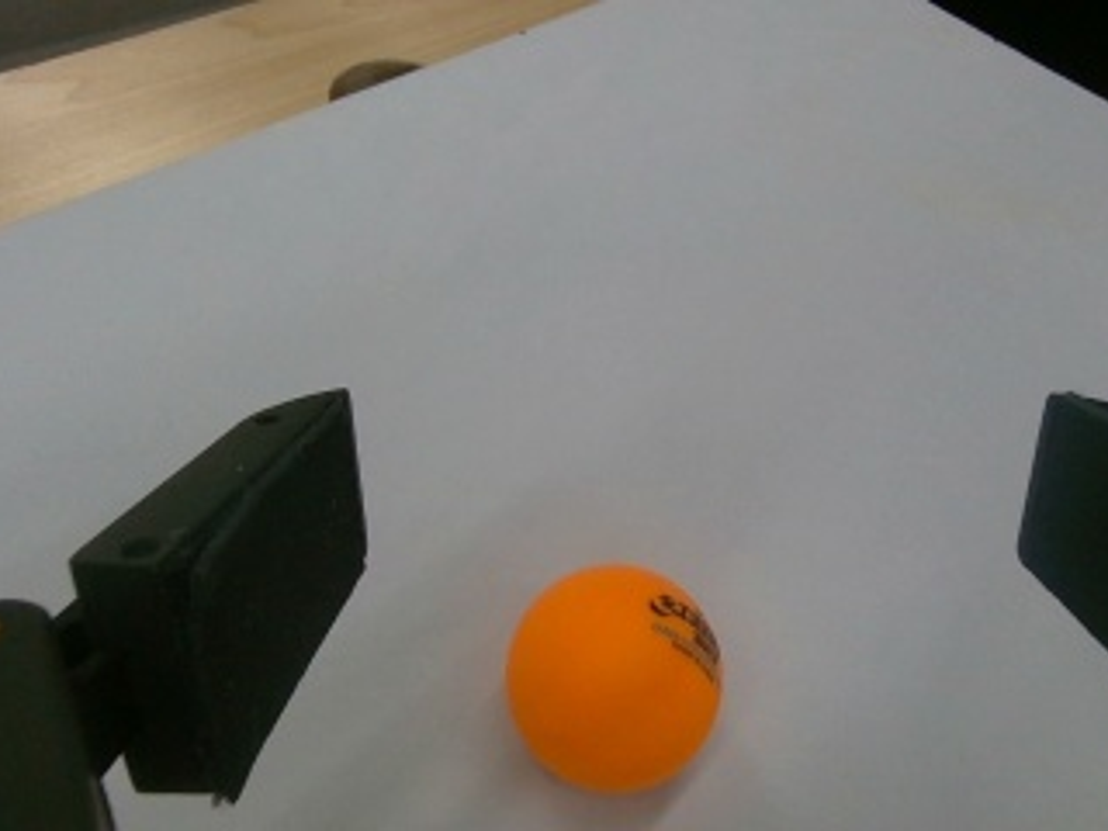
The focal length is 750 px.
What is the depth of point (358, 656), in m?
0.156
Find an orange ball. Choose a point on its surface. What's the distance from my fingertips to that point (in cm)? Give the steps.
Where the fingertips would meet: pixel (680, 429), depth ≈ 11.2 cm
Orange ball: pixel (614, 649), depth ≈ 12.7 cm
Ahead = object depth - fingertip depth = 12.7 - 11.2 = 1.5 cm
Right of the fingertips ≈ -1.0 cm
Down from the fingertips ≈ 3.7 cm
Distance = sqrt(ahead^2 + right^2 + down^2) = sqrt(1.5^2 + (-1.0)^2 + 3.7^2) = 4.1 cm
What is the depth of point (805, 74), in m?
0.314
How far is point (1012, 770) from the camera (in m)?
0.164
